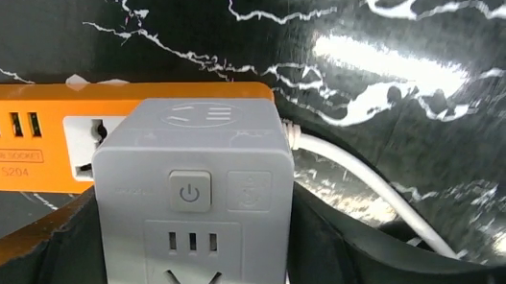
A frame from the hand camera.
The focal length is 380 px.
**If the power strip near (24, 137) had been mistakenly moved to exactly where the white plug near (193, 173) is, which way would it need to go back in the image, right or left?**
left

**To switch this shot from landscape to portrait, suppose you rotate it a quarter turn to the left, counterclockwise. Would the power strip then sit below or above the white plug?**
below

